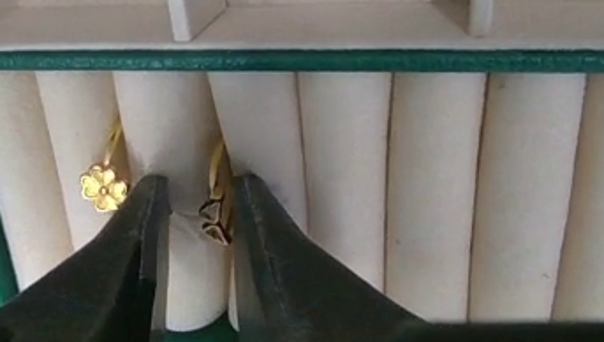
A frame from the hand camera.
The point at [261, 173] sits 0.142 m from the camera.
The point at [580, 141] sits 0.132 m from the camera.
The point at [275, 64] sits 0.127 m from the camera.
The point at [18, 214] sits 0.154 m from the camera.
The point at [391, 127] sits 0.136 m from the camera.
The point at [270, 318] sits 0.083 m from the camera.
